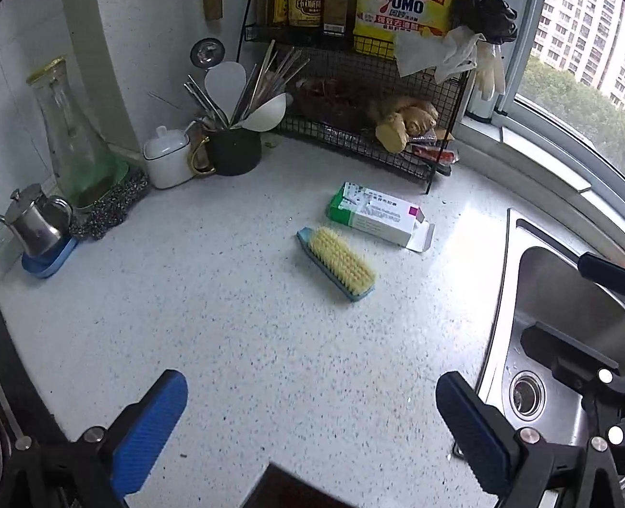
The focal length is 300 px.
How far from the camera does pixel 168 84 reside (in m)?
0.375

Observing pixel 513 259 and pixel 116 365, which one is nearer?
pixel 116 365

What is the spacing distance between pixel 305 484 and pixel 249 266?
23.7 cm

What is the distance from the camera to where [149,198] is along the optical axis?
40.4cm

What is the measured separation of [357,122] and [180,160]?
28.5cm

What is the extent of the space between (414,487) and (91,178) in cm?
60.4

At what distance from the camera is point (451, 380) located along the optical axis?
90mm

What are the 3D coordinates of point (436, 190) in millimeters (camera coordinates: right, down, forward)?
(197, -106, 433)

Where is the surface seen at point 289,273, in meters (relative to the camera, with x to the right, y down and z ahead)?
(-0.026, 0.022, 0.326)

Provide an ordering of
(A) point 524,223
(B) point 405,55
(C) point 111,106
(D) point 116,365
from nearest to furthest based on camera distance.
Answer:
1. (D) point 116,365
2. (B) point 405,55
3. (C) point 111,106
4. (A) point 524,223

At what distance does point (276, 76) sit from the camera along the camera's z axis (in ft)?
1.162

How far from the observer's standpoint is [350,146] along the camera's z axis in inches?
17.40

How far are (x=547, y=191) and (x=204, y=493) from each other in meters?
0.675

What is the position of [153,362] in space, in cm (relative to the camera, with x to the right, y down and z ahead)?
(-16.6, 10.8, 25.6)

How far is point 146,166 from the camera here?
0.378 metres

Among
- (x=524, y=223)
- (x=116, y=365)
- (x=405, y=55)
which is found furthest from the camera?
(x=524, y=223)

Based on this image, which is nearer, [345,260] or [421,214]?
[345,260]

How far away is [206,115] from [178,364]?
0.352m

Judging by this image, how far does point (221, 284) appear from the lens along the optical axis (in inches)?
12.42

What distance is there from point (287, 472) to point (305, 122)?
18.65 inches

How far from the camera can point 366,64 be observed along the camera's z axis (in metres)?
0.441

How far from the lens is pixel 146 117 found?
1.254 ft
